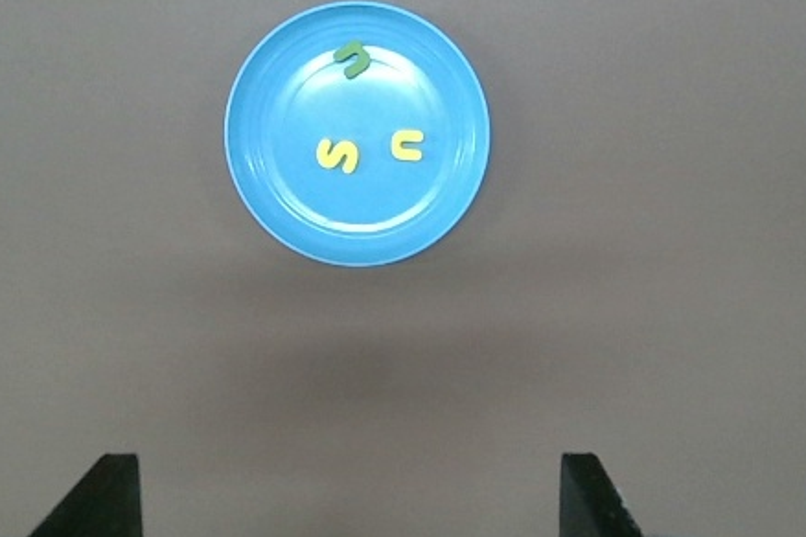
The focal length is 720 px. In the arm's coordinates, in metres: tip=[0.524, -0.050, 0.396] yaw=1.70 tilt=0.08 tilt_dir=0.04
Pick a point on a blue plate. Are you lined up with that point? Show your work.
Blue plate: at (357, 118)
Going straight down, the gripper lands at: (387, 193)
Error right in the image: about -0.022 m
Error up in the image: about 0.058 m
Image right, in the arm's axes = (cos(yaw), sin(yaw)) = (cos(1.70), sin(1.70)) = (-0.129, 0.992)
Image up, in the arm's axes = (-sin(yaw), cos(yaw)) = (-0.992, -0.129)
Move = error right * image right + error up * image up = -0.022 * (-0.129, 0.992) + 0.058 * (-0.992, -0.129) = (-0.055, -0.029) m
New position = tip + move = (0.524, -0.050) + (-0.055, -0.029) = (0.469, -0.079) m
Distance to move = sqrt((-0.055)^2 + (-0.029)^2) = 0.062 m
Lined up (within 0.02 m)? 0.062 >= 0.02, so no
